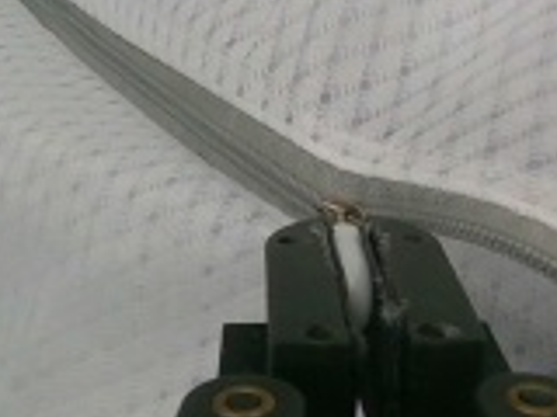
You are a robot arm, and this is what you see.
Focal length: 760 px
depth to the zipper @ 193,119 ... 17.8 centimetres
